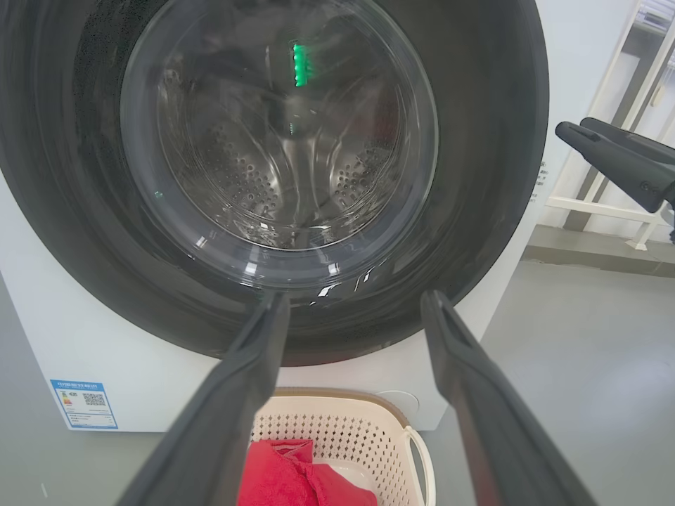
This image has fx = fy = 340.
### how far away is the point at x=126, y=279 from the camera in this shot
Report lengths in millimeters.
363 mm from the camera.

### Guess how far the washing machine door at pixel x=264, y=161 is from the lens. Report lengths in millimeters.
401 mm.

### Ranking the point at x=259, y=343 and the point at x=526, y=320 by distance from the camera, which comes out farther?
The point at x=526, y=320, I'd say.

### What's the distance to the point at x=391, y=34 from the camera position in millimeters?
It's about 302 mm away.

